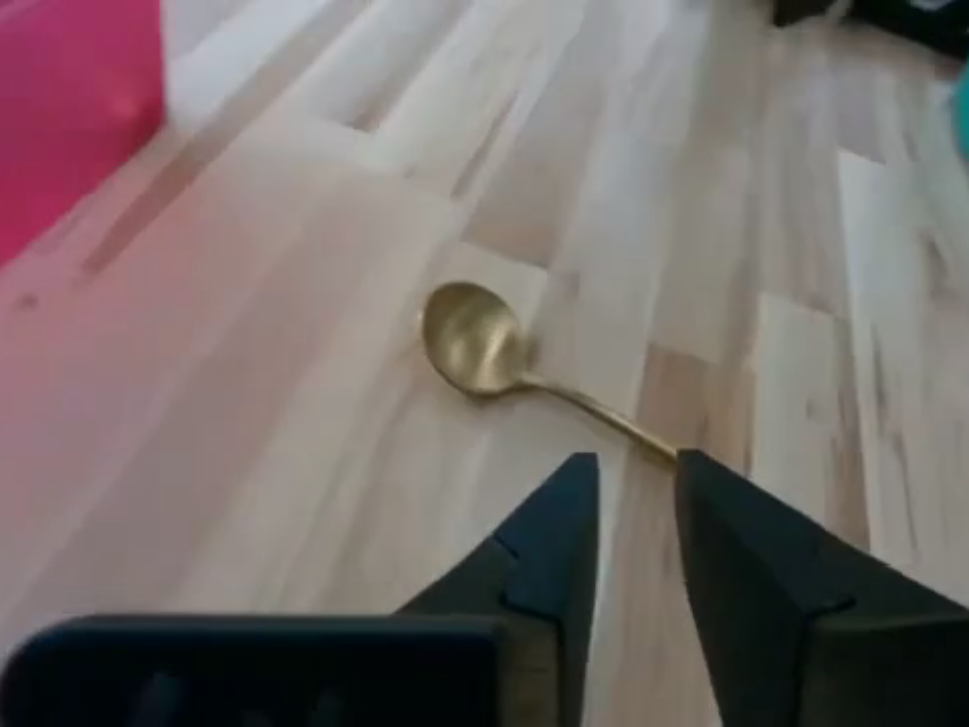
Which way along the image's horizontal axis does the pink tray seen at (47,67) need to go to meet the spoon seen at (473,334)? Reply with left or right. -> right
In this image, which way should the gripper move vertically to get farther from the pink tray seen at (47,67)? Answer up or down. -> down
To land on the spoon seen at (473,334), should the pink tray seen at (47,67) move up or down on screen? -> down
